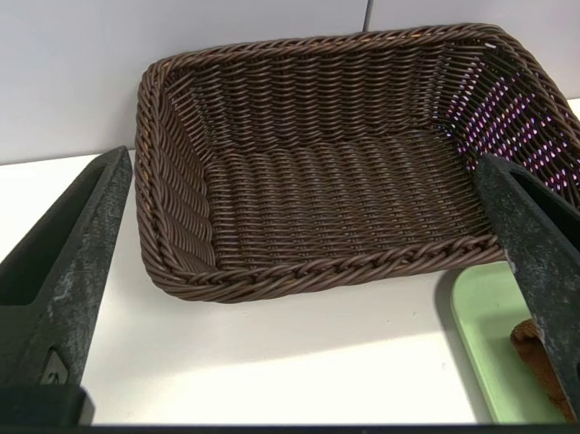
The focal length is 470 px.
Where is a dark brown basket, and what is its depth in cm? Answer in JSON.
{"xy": [313, 138], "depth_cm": 41.9}
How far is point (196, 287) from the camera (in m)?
0.253
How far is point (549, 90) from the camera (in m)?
0.328
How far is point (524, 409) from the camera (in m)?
0.298
